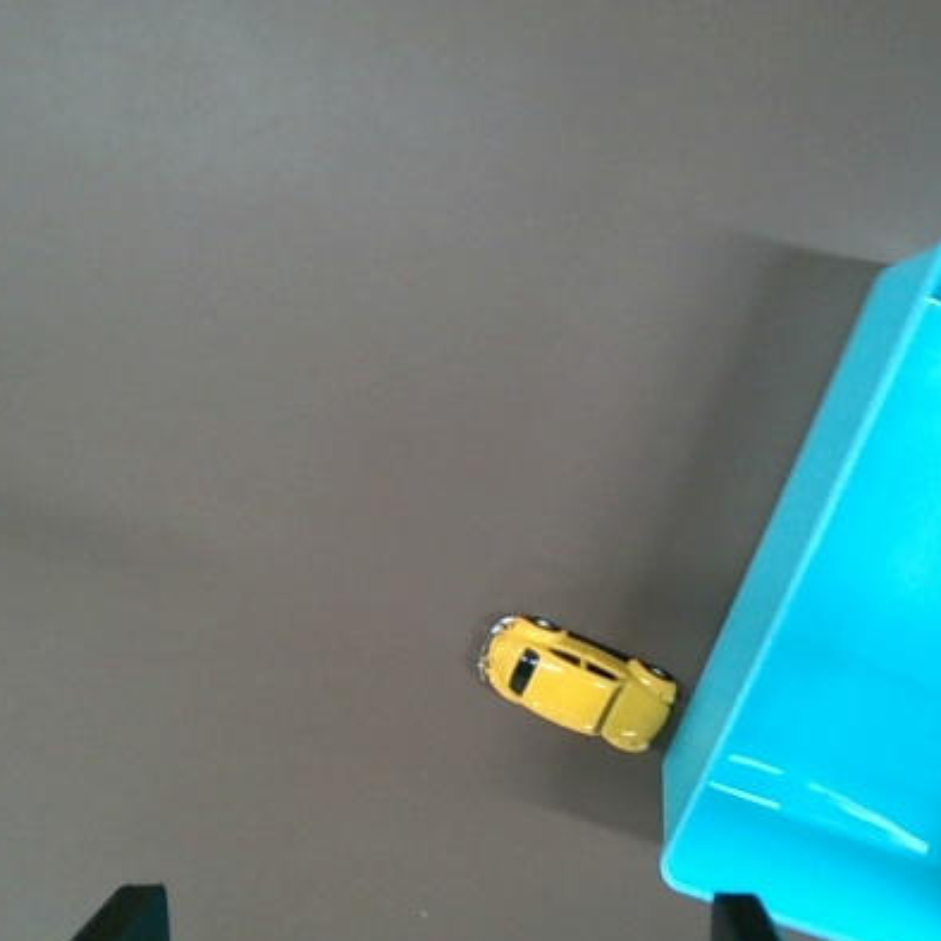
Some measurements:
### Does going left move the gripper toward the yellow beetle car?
no

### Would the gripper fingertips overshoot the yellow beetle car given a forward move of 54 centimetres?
yes

